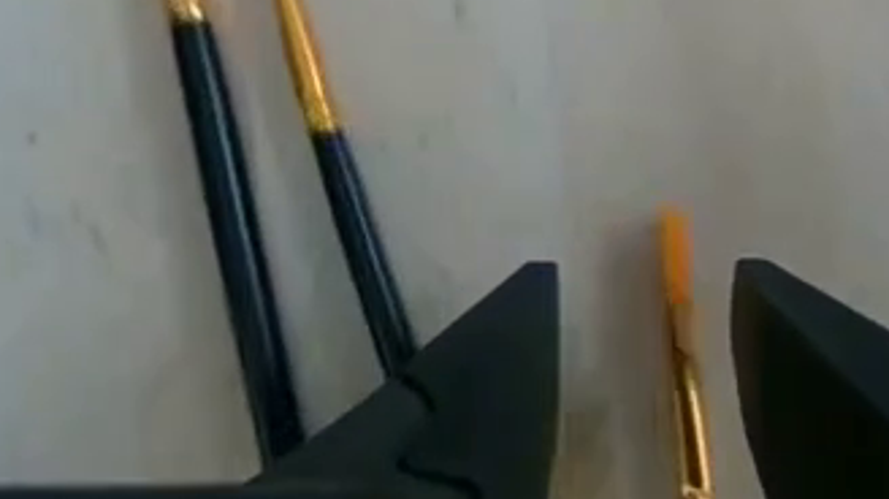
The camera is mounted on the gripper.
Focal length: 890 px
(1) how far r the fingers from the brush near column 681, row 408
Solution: 1.7 centimeters
